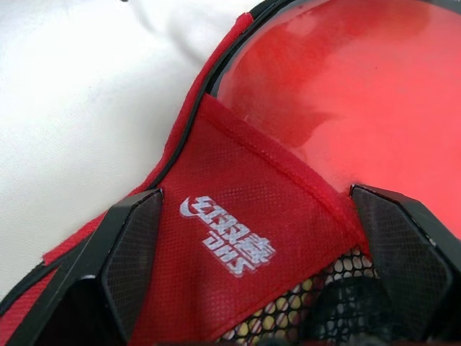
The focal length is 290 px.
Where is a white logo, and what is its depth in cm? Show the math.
Position in the image: (240, 249)
Endpoints: (194, 201), (259, 265)
Apparent size = sqrt((259 - 194)**2 + (265 - 201)**2) = 91 px
True size ~ 3.0 cm
Depth = focal length * true size / apparent size = 290 * 3.0 / 91 = 9.6 cm
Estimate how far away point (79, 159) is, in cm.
12.5
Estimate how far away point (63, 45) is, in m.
0.15
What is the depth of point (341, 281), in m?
0.09
